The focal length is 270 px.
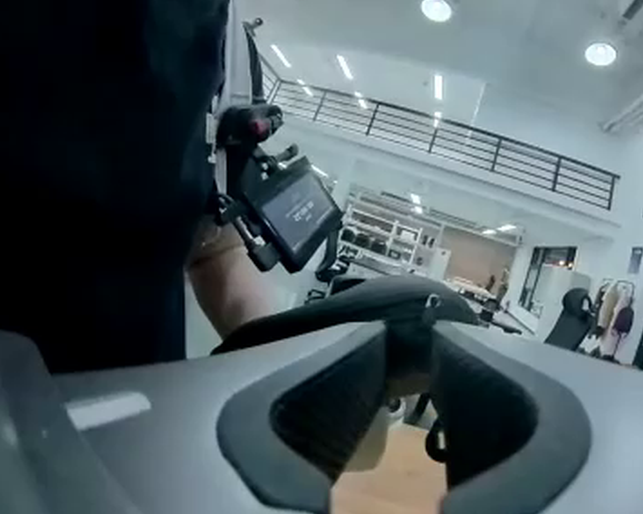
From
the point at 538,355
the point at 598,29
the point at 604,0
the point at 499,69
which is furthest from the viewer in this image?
the point at 499,69

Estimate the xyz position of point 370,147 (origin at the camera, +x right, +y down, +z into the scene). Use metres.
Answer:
(0.791, -1.894, 4.504)

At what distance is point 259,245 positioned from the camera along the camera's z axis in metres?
0.231

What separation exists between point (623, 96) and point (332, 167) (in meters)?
5.276

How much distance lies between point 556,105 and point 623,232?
2.442 m

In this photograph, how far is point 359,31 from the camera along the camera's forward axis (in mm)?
3563

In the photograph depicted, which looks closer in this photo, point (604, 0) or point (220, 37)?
point (220, 37)

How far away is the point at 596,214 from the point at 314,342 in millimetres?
5030

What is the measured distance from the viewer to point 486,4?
2170 mm

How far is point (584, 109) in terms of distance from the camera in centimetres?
275.0

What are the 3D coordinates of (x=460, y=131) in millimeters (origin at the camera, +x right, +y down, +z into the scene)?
(2270, -2080, 3857)

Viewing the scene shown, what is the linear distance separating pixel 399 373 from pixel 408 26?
15.431 ft

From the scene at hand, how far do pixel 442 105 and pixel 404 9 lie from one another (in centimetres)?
191.4

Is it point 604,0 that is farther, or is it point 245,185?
point 604,0

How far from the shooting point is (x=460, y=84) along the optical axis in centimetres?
357.1

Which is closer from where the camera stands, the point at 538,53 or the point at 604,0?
the point at 604,0

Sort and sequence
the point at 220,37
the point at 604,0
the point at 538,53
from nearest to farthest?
1. the point at 220,37
2. the point at 604,0
3. the point at 538,53

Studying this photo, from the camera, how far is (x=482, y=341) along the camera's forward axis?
8.0 centimetres

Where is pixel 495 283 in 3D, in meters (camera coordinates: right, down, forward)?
(3.221, 0.638, 4.616)

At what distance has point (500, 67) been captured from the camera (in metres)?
2.983

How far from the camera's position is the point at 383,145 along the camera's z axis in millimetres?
4388

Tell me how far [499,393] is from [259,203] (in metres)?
0.209

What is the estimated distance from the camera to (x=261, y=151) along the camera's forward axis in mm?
241
